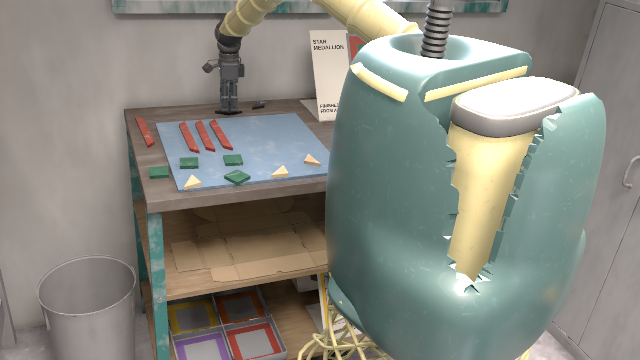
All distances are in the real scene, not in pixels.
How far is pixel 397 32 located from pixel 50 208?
135.7 cm

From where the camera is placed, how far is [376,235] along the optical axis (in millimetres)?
929

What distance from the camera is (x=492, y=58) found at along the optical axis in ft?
3.052

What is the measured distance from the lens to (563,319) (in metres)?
2.243

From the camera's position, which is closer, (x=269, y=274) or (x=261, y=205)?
(x=269, y=274)

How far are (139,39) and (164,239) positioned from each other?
24.83 inches

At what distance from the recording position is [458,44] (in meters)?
1.031

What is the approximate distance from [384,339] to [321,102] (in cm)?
108.0

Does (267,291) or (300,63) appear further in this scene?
(267,291)

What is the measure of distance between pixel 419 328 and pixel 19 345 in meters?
1.730

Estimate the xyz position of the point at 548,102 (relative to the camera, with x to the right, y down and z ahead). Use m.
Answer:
(0.345, -0.117, 0.858)

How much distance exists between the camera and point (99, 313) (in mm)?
1732

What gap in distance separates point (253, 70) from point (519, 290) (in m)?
1.337

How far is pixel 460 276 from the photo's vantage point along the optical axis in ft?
2.798

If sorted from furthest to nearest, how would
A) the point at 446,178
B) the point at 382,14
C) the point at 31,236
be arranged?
the point at 31,236 → the point at 382,14 → the point at 446,178

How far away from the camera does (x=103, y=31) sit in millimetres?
1721

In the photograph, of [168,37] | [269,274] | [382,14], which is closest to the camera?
[382,14]

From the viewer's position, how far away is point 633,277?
75.67 inches

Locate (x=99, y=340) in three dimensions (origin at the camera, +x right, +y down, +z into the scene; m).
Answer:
(-0.693, 0.505, 1.789)

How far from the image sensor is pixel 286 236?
1.867 meters

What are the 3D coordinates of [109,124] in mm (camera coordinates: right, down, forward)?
(-690, -182, 1865)

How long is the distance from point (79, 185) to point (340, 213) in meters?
1.252

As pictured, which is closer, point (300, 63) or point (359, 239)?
point (359, 239)
